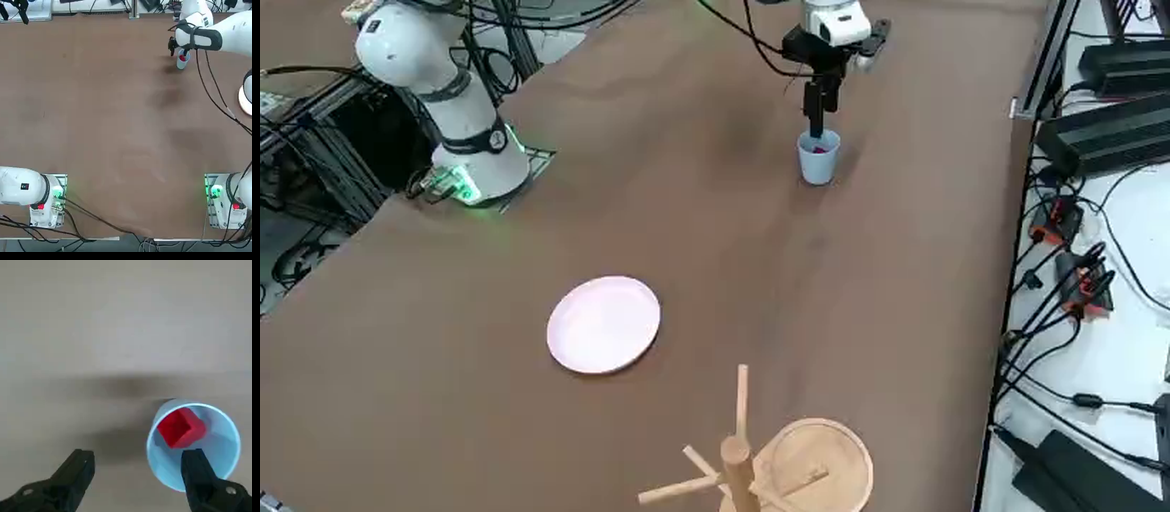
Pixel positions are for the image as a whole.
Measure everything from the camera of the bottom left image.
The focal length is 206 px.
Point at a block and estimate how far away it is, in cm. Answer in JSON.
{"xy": [180, 426], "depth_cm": 19.5}
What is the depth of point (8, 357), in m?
0.23
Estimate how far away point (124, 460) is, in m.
0.25
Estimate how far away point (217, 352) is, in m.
0.24
